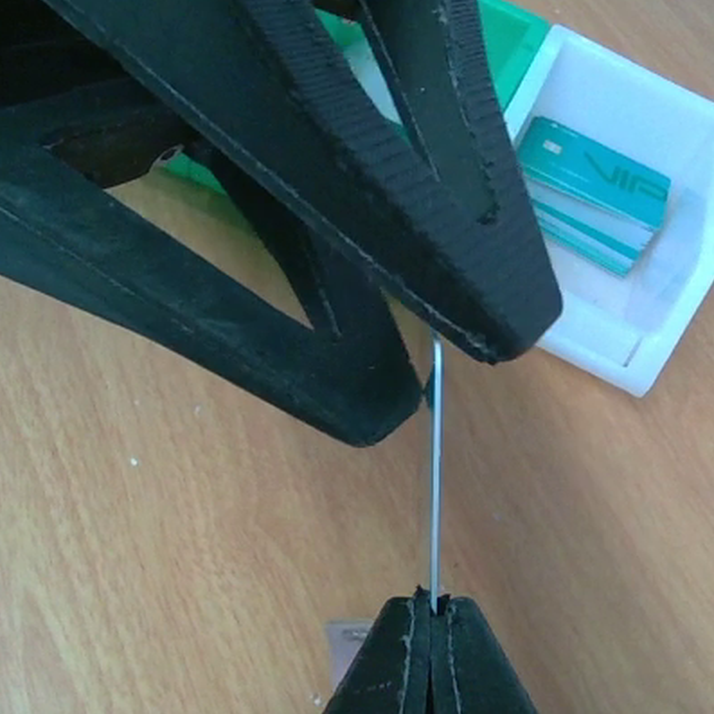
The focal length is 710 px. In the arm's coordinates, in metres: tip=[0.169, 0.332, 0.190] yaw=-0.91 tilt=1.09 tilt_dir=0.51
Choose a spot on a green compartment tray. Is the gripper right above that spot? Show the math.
Green compartment tray: pixel (515, 31)
Going straight down, the gripper lands at: (429, 635)
Offset right in the image ≈ 0.075 m
Offset up in the image ≈ 0.364 m
Image right, in the arm's axes = (cos(yaw), sin(yaw)) = (cos(-0.91), sin(-0.91)) = (0.614, -0.790)
Image up, in the arm's axes = (-sin(yaw), cos(yaw)) = (0.790, 0.614)
Move = offset right × image right + offset up × image up = 0.075 × (0.614, -0.790) + 0.364 × (0.790, 0.614) = (0.334, 0.164) m
Goal = tip + move = (0.169, 0.332) + (0.334, 0.164) = (0.503, 0.496) m
Distance to move = √(0.334² + 0.164²) = 0.372 m
Lined up (within 0.02 m)? 0.372 ≥ 0.02, so no
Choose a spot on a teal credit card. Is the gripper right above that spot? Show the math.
Teal credit card: pixel (599, 202)
Going straight down, the gripper lands at: (429, 635)
Offset right in the image ≈ 0.138 m
Offset up in the image ≈ 0.290 m
Image right, in the arm's axes = (cos(yaw), sin(yaw)) = (cos(-0.91), sin(-0.91)) = (0.614, -0.790)
Image up, in the arm's axes = (-sin(yaw), cos(yaw)) = (0.790, 0.614)
Move = offset right × image right + offset up × image up = 0.138 × (0.614, -0.790) + 0.290 × (0.790, 0.614) = (0.314, 0.069) m
Goal = tip + move = (0.169, 0.332) + (0.314, 0.069) = (0.483, 0.401) m
Distance to move = √(0.314² + 0.069²) = 0.321 m
Lined up (within 0.02 m)? 0.321 ≥ 0.02, so no
